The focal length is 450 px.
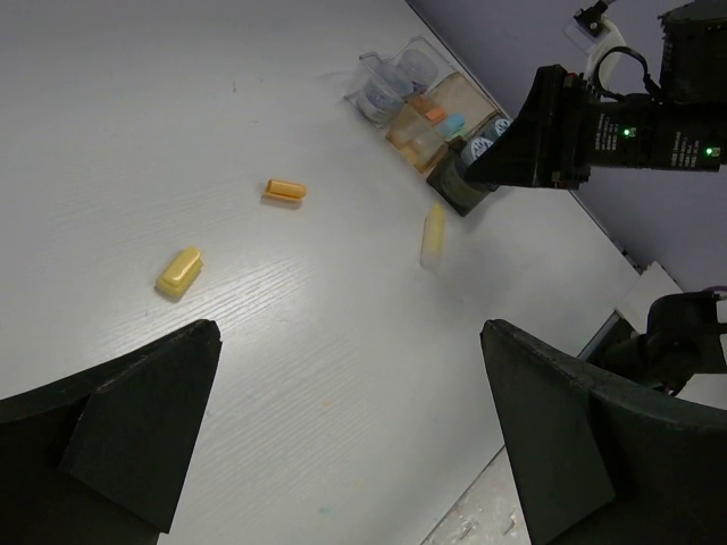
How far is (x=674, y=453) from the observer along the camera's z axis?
0.06 metres

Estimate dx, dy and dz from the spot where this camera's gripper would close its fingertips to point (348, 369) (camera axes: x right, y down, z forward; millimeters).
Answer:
(-12, 68, 266)

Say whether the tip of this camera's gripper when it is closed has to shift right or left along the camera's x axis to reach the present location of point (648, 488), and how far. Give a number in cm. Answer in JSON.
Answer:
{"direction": "right", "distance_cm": 4.6}

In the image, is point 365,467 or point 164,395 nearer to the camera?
point 164,395

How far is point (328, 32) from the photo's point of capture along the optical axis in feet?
2.18

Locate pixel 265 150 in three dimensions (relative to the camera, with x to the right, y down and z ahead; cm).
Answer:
(-11.4, -14.4, 49.8)

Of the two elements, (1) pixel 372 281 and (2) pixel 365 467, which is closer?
(2) pixel 365 467

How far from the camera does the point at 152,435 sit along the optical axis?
0.11 meters

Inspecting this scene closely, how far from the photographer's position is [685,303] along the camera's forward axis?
47.6 cm

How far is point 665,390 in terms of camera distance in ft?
1.66

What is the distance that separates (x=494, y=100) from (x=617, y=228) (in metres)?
0.32

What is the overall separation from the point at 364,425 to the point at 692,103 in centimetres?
36.1

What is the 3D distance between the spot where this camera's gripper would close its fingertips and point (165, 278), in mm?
270

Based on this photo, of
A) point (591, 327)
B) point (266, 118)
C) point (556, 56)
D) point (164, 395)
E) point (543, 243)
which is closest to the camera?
point (164, 395)

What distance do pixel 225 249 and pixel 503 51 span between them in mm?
651

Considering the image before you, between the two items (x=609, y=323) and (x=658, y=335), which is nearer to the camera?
(x=658, y=335)

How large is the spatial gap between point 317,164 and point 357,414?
0.952ft

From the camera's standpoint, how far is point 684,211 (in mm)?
689

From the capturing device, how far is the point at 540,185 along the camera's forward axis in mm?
391

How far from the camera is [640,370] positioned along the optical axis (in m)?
0.51

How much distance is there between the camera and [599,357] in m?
0.57

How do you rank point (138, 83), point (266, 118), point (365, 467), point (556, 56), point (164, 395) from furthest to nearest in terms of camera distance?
point (556, 56)
point (266, 118)
point (138, 83)
point (365, 467)
point (164, 395)

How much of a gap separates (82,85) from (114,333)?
26.6 centimetres

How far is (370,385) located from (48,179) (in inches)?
13.23

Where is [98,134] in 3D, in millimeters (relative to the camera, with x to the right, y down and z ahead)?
(-255, -137, 418)

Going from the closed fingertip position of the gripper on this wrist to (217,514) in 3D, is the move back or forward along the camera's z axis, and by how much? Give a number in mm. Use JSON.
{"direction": "forward", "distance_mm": 167}

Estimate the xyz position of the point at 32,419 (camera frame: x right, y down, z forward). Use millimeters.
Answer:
(-53, 22, 70)
